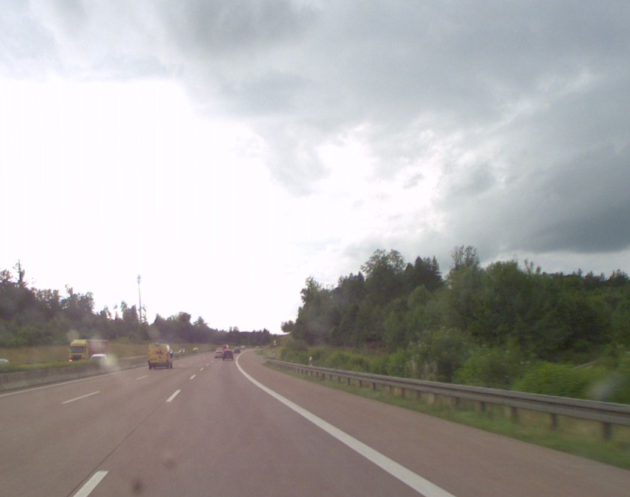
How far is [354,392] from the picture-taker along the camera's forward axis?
2178cm

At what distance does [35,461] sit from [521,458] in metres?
6.85

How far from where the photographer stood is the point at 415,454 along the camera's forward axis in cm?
863

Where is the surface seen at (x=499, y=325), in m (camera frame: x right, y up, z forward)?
(20.08, -8.96, 70.73)

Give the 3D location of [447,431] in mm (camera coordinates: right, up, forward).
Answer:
(2415, -3430, 11244)

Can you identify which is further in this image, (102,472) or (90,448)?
(90,448)

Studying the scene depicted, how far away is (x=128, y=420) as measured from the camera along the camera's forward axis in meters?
12.6

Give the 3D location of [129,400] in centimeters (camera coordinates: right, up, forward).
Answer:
(-621, -494, 1817)

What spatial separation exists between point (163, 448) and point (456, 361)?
1470 cm

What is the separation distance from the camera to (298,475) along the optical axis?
6917 millimetres

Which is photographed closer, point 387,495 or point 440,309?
point 387,495

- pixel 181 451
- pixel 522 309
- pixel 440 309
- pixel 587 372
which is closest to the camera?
pixel 181 451

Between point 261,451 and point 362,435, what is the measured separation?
2.55 metres

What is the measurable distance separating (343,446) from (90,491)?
449cm

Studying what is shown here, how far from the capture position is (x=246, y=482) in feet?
21.4

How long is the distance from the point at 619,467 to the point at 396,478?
10.0 feet

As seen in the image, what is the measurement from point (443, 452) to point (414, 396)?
28.3 ft

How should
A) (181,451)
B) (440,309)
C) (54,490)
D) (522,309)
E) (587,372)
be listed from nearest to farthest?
(54,490) < (181,451) < (587,372) < (522,309) < (440,309)

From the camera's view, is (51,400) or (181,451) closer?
(181,451)

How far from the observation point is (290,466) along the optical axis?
7.45 metres

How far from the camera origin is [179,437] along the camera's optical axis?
9.90 meters

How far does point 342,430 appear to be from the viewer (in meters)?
11.2

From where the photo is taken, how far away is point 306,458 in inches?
320
